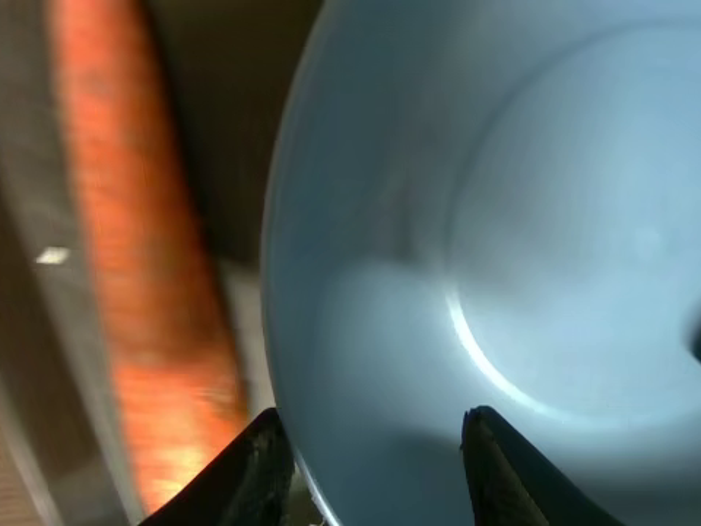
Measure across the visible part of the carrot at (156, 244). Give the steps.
True span ≈ 2.2 cm
Opposite edges: (90, 258), (197, 236)
Span in the image = √((197 - 90)² + (258 - 236)²) = 109 px
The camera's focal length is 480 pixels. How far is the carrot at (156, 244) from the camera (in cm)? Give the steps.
Distance = focal length · true span / span in the image = 480 · 2.2 / 109 = 9.7 cm
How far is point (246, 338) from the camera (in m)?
0.130
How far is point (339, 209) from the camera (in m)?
0.104
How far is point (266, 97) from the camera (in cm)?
11.4
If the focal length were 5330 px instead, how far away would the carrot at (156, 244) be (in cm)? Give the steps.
Distance = focal length · true span / span in the image = 5330 · 2.2 / 109 = 107.6 cm
